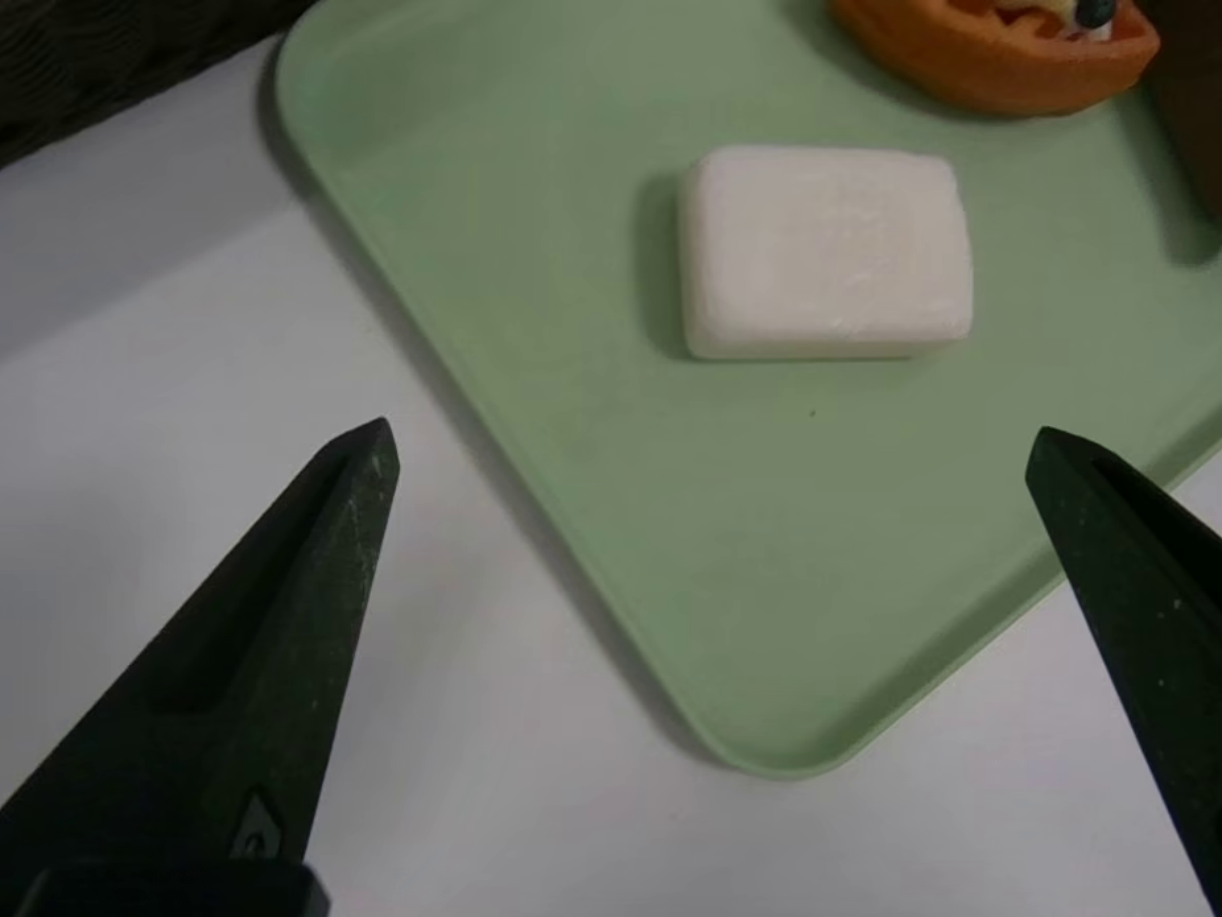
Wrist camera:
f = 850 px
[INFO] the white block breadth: 0.063 meters
